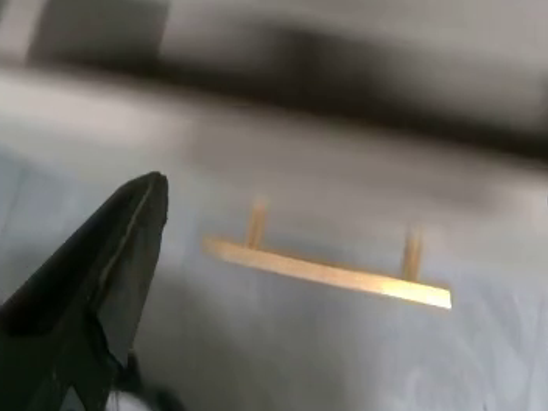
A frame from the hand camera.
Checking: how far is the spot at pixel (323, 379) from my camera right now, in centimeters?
I'd estimate 68.9 centimeters.
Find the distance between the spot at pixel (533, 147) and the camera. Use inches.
Roughly 14.5 inches.
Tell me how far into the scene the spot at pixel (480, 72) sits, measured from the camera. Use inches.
About 14.7 inches from the camera.
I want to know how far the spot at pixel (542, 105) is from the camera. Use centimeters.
It's 36.4 centimeters away.
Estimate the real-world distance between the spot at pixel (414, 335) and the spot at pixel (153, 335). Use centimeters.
Around 35.8 centimeters, point to point.
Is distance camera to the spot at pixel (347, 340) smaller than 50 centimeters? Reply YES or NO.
NO
